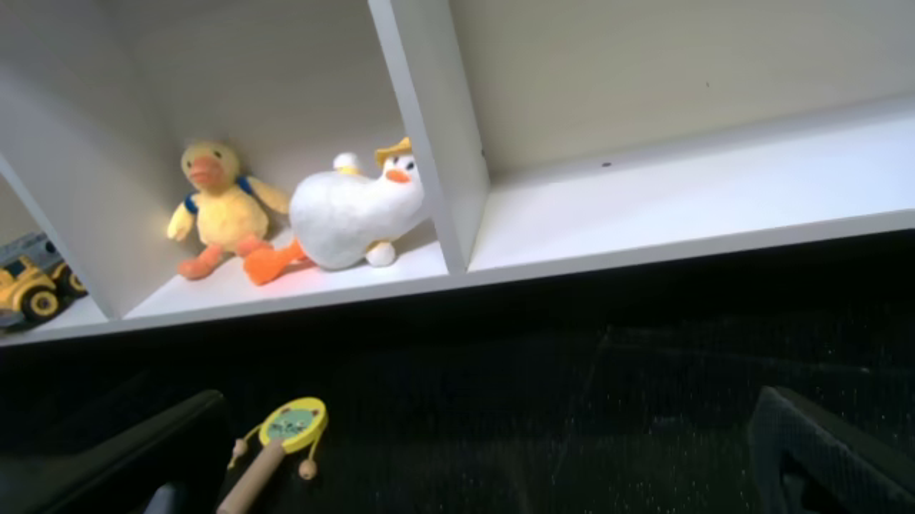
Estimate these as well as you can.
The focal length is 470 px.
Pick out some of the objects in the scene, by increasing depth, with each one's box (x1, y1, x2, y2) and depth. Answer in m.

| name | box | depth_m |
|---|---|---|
| yellow rattle drum | [217, 397, 327, 514] | 0.340 |
| white duck plush toy | [244, 138, 425, 284] | 0.345 |
| yellow toy truck | [0, 233, 87, 327] | 0.432 |
| yellow duck plush toy | [167, 141, 290, 280] | 0.450 |

